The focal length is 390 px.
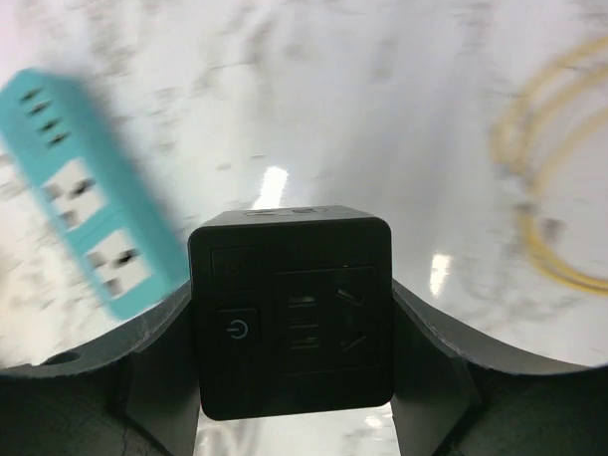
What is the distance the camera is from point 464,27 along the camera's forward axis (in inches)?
7.80

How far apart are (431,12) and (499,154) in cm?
8.2

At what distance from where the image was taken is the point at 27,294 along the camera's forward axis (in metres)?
0.288

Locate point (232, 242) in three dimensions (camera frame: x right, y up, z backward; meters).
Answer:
(-0.021, -0.004, -0.112)

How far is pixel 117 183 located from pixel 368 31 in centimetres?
16.8

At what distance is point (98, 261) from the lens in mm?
232

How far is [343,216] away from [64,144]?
192 mm

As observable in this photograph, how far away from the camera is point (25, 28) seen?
0.256 metres

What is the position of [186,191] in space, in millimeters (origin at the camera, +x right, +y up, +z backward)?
(-74, 23, -246)

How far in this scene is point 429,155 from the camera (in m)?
0.211

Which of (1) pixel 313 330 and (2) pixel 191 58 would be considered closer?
(1) pixel 313 330

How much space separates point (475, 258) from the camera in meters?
0.213

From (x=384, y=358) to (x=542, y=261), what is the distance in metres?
0.136

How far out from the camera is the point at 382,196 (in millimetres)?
219

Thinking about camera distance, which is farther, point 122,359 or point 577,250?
point 577,250

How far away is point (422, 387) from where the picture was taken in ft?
0.300

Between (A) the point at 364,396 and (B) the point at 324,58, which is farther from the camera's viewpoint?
(B) the point at 324,58

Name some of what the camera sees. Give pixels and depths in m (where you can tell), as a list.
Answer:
- yellow cable [537, 246]
- black cube plug [293, 313]: 0.115 m
